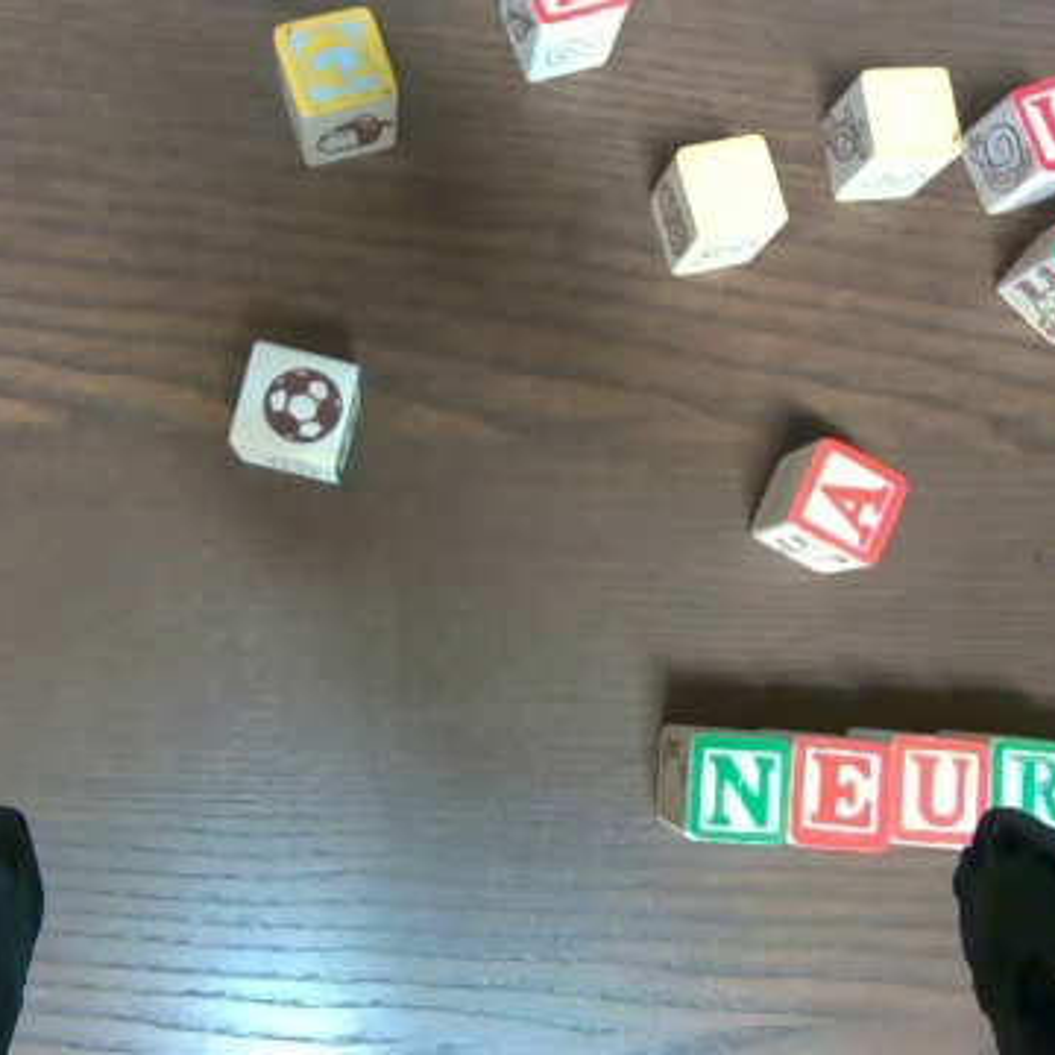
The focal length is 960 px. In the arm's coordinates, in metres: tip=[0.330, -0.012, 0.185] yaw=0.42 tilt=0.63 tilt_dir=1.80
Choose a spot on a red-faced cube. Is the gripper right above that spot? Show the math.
Red-faced cube: at (839, 493)
Going straight down, the gripper lands at: (399, 745)
Gap right in the picture: about 0.125 m
Gap up in the picture: about 0.074 m
Picture right, in the arm's axes = (cos(yaw), sin(yaw)) = (cos(0.42), sin(0.42)) = (0.913, 0.408)
Picture up, in the arm's axes = (-sin(yaw), cos(yaw)) = (-0.408, 0.913)
Move = gap right * picture right + gap up * picture up = 0.125 * (0.913, 0.408) + 0.074 * (-0.408, 0.913) = (0.084, 0.119) m
Target = tip + move = (0.330, -0.012) + (0.084, 0.119) = (0.414, 0.107) m
Distance to move = sqrt(0.084^2 + 0.119^2) = 0.146 m
Lined up (within 0.02 m)? 0.146 >= 0.02, so no
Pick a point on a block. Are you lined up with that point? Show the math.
Block: at (329, 48)
Going straight down, the gripper lands at: (399, 745)
Gap right in the picture: about -0.027 m
Gap up in the picture: about 0.203 m
Picture right, in the arm's axes = (cos(yaw), sin(yaw)) = (cos(0.42), sin(0.42)) = (0.913, 0.408)
Picture up, in the arm's axes = (-sin(yaw), cos(yaw)) = (-0.408, 0.913)
Move = gap right * picture right + gap up * picture up = -0.027 * (0.913, 0.408) + 0.203 * (-0.408, 0.913) = (-0.107, 0.174) m
Target = tip + move = (0.330, -0.012) + (-0.107, 0.174) = (0.223, 0.162) m
Distance to move = sqrt((-0.107)^2 + 0.174^2) = 0.204 m
Lined up (within 0.02 m)? 0.204 >= 0.02, so no
